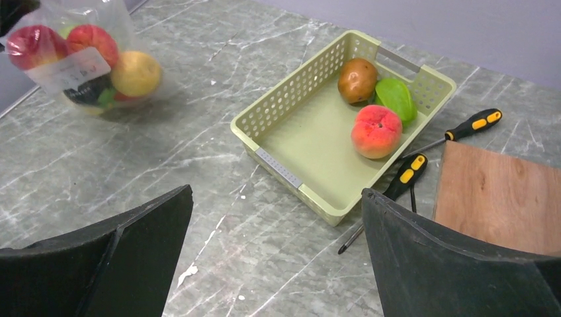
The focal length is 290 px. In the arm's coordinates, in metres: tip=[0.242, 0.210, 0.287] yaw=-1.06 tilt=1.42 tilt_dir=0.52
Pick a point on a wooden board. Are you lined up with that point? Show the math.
Wooden board: at (497, 205)
Spot straight below the gripper: (297, 277)
Gap right in the image ≈ 0.288 m
Gap up in the image ≈ 0.093 m
Image right, in the arm's axes = (cos(yaw), sin(yaw)) = (cos(-1.06), sin(-1.06)) = (0.489, -0.872)
Image up, in the arm's axes = (-sin(yaw), cos(yaw)) = (0.872, 0.489)
Move = gap right × image right + gap up × image up = 0.288 × (0.489, -0.872) + 0.093 × (0.872, 0.489) = (0.222, -0.206) m
Goal = tip + move = (0.242, 0.210) + (0.222, -0.206) = (0.464, 0.004) m
Distance to move = √(0.222² + (-0.206)²) = 0.303 m
Lined up (within 0.02 m)? 0.303 ≥ 0.02, so no
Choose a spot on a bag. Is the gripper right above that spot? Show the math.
Bag: at (75, 47)
Spot straight below the gripper: (297, 277)
Gap right in the image ≈ -0.291 m
Gap up in the image ≈ 0.265 m
Image right, in the arm's axes = (cos(yaw), sin(yaw)) = (cos(-1.06), sin(-1.06)) = (0.489, -0.872)
Image up, in the arm's axes = (-sin(yaw), cos(yaw)) = (0.872, 0.489)
Move = gap right × image right + gap up × image up = -0.291 × (0.489, -0.872) + 0.265 × (0.872, 0.489) = (0.089, 0.383) m
Goal = tip + move = (0.242, 0.210) + (0.089, 0.383) = (0.331, 0.593) m
Distance to move = √(0.089² + 0.383²) = 0.393 m
Lined up (within 0.02 m)? 0.393 ≥ 0.02, so no
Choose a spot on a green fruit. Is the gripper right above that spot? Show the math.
Green fruit: at (392, 98)
Spot straight below the gripper: (297, 277)
Gap right in the image ≈ 0.162 m
Gap up in the image ≈ 0.265 m
Image right, in the arm's axes = (cos(yaw), sin(yaw)) = (cos(-1.06), sin(-1.06)) = (0.489, -0.872)
Image up, in the arm's axes = (-sin(yaw), cos(yaw)) = (0.872, 0.489)
Move = gap right × image right + gap up × image up = 0.162 × (0.489, -0.872) + 0.265 × (0.872, 0.489) = (0.310, -0.012) m
Goal = tip + move = (0.242, 0.210) + (0.310, -0.012) = (0.552, 0.198) m
Distance to move = √(0.310² + (-0.012)²) = 0.310 m
Lined up (within 0.02 m)? 0.310 ≥ 0.02, so no
